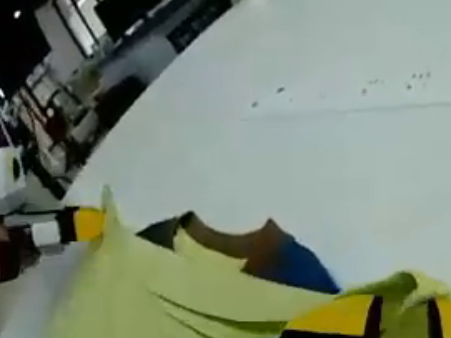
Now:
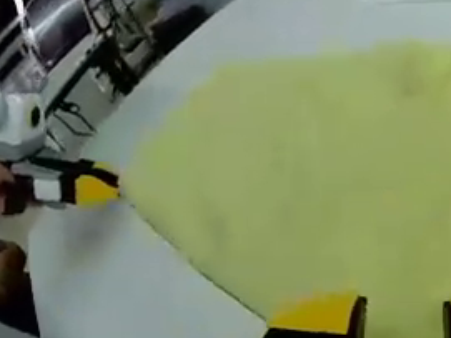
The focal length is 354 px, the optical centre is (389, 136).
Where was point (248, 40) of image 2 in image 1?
[146, 157]
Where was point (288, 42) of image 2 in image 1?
[178, 167]
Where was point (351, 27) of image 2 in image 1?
[238, 150]
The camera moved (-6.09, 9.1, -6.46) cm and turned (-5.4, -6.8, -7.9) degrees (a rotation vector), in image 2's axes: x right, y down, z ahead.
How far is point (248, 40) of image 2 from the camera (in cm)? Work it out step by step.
Match in image 1: (146, 157)
Lens distortion: too large to triangulate
Depth ≈ 48.1 cm
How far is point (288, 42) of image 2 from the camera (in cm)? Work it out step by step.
Match in image 1: (178, 167)
Lens distortion: too large to triangulate
Depth ≈ 42.2 cm
